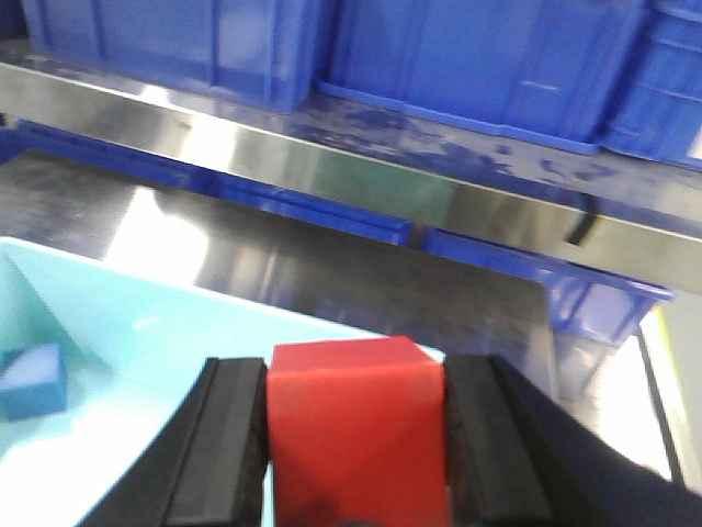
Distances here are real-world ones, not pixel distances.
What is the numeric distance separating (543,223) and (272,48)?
32.6 cm

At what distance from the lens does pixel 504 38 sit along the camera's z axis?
60.9 centimetres

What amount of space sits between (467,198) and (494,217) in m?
0.033

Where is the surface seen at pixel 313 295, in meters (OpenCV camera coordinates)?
(-0.034, 0.048, 0.511)

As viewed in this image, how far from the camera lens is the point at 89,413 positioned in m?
0.382

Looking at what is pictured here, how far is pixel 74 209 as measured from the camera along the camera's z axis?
0.564 metres

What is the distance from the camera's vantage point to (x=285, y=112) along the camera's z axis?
597mm

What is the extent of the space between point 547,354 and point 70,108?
53.9cm

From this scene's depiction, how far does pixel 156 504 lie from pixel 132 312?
13.01 inches

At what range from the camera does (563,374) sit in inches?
41.67

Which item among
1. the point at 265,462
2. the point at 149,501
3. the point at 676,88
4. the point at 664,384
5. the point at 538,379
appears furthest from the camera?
the point at 664,384

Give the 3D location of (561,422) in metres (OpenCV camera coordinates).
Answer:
(0.033, 0.028, 0.085)

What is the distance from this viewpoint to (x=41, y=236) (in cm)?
52.3

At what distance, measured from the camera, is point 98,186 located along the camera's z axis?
0.602 metres

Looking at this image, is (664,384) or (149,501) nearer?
(149,501)

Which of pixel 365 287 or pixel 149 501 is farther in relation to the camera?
pixel 365 287

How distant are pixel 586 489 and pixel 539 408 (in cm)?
2.1

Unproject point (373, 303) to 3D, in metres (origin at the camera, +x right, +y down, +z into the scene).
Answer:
(0.023, 0.056, 0.515)

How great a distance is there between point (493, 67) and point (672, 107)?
20.7cm

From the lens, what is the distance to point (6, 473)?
342 mm

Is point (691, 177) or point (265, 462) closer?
point (265, 462)

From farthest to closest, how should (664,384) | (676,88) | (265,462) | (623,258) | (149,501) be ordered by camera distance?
(664,384)
(676,88)
(623,258)
(265,462)
(149,501)

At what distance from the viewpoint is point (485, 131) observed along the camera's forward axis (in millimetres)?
656
